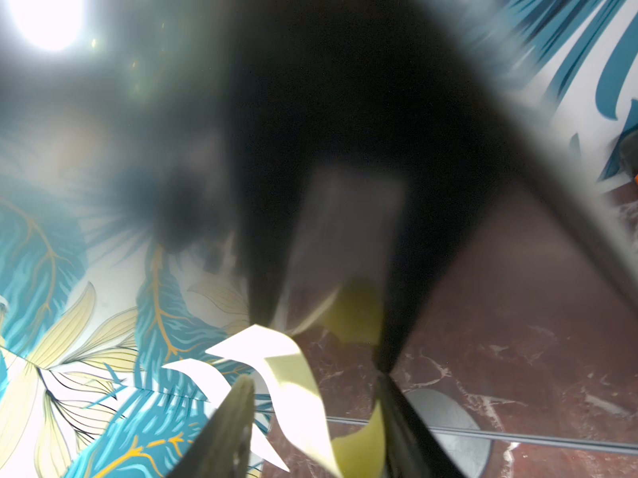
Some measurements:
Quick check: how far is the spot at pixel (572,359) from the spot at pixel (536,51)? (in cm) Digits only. 35.1
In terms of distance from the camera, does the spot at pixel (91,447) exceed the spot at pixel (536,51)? yep
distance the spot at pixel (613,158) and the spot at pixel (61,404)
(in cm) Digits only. 111.3
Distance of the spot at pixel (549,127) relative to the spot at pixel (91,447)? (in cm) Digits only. 103.0
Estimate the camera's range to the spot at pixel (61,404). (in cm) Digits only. 58.8
